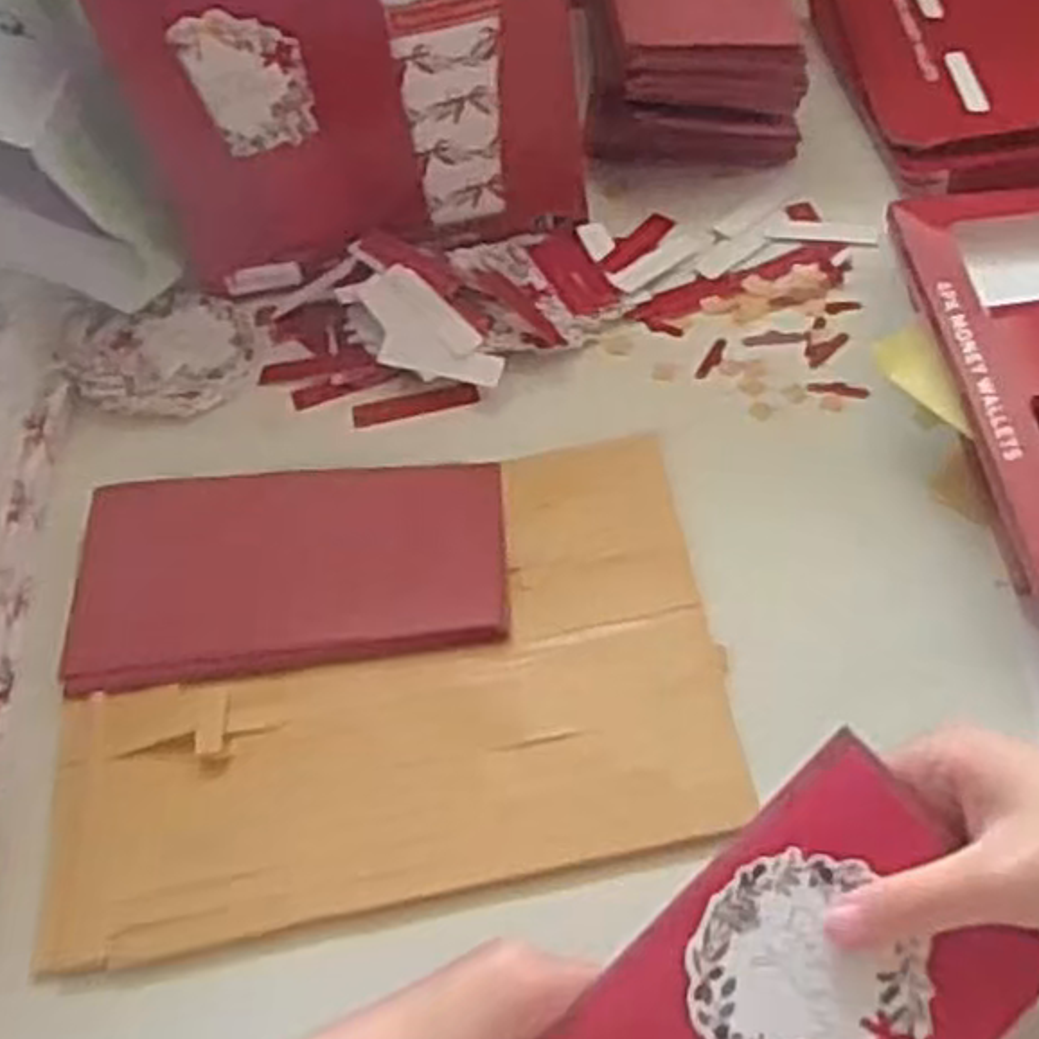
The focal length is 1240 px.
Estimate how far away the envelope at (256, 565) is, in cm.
52.5
